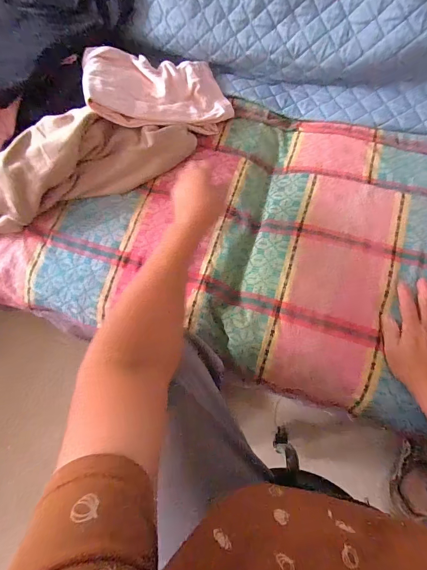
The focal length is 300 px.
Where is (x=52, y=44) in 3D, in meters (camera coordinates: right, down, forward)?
(-0.350, -0.521, 0.658)

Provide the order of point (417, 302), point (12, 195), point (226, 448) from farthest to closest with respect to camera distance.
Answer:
point (12, 195), point (417, 302), point (226, 448)

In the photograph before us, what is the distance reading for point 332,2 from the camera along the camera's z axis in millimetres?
563

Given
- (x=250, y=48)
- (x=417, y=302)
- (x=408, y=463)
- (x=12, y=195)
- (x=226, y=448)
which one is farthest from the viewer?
(x=408, y=463)

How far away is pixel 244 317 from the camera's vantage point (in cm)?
53.7

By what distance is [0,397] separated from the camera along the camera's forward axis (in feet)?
3.435

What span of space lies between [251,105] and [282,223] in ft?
1.033

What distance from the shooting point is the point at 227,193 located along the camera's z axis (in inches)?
23.83

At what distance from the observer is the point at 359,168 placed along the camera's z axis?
60.5 centimetres

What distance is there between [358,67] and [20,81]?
699 mm

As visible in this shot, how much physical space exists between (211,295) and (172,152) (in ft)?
1.033

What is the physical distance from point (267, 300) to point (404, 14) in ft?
1.802

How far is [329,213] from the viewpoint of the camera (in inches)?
22.74

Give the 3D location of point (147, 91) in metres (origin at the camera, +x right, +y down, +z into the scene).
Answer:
(-0.134, -0.394, 0.617)

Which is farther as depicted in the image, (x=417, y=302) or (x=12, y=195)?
(x=12, y=195)

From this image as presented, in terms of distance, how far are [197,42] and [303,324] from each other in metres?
0.633

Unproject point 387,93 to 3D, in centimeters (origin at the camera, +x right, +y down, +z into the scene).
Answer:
(36.7, -40.3, 63.8)

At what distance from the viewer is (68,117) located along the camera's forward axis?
561mm

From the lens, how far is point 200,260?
0.571 m

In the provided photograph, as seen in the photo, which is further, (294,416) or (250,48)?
(294,416)

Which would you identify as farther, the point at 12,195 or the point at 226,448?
the point at 12,195

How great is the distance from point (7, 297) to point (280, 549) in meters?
0.627

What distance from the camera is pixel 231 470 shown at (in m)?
0.417
